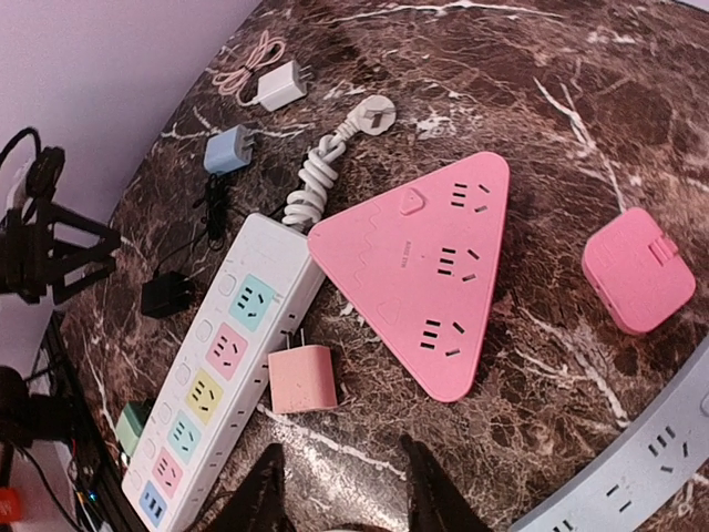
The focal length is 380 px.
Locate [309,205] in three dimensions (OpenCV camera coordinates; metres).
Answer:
(-0.026, -0.045, 0.279)

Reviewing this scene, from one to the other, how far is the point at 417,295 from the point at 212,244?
0.227 m

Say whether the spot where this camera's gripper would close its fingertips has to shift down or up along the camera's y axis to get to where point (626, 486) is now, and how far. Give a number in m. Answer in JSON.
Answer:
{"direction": "down", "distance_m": 0.058}

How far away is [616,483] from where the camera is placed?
0.134 meters

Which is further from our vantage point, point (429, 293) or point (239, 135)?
point (239, 135)

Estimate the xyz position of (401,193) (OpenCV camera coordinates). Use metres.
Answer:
(0.035, -0.044, 0.226)

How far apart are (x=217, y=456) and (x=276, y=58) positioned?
1.393ft

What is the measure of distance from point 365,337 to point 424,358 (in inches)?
2.49

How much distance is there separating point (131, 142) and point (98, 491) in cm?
50.0

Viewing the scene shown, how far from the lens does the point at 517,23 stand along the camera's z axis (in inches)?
10.61

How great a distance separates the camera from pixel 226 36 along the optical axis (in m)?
0.532

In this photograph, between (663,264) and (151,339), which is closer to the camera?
(663,264)

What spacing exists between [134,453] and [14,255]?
202mm

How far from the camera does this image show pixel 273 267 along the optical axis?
0.269 meters

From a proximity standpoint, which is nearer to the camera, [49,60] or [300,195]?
[300,195]

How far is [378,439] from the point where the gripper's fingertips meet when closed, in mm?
148

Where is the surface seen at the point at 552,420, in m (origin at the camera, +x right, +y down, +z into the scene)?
(0.119, 0.088, 0.183)

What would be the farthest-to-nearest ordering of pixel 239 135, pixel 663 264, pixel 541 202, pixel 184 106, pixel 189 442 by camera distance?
pixel 184 106 → pixel 239 135 → pixel 189 442 → pixel 541 202 → pixel 663 264

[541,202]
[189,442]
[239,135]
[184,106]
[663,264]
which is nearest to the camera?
[663,264]

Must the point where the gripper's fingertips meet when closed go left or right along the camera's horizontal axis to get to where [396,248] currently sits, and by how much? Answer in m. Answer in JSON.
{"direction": "right", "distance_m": 0.029}

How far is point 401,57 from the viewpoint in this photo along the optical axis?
0.317 meters

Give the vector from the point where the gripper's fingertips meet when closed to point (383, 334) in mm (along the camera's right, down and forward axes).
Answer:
(22, -14, 114)

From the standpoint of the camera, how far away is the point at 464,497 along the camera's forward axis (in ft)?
0.216

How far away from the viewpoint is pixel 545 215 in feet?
0.721

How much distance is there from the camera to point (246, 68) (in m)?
0.398

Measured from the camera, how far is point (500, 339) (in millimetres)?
212

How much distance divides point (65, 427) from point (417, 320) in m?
0.460
